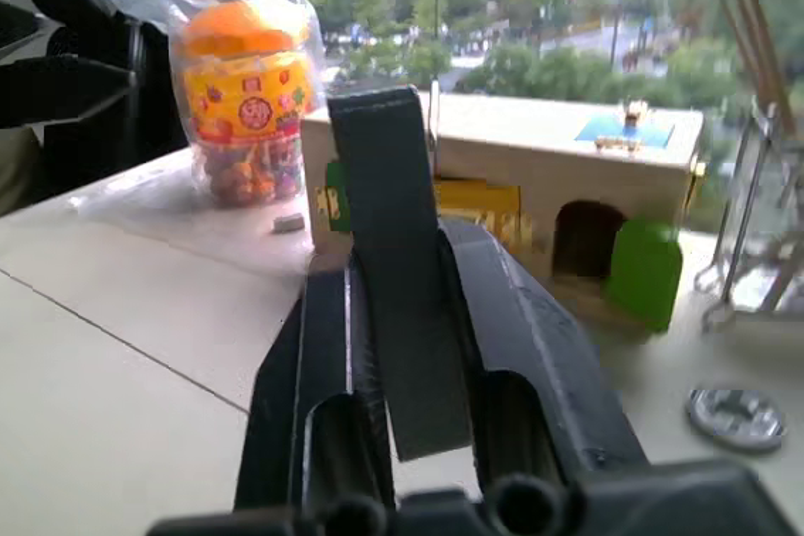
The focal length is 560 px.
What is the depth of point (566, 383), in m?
0.062
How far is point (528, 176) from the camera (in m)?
0.359
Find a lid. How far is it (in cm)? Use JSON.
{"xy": [263, 24], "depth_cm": 54.2}
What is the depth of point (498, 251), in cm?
8.6
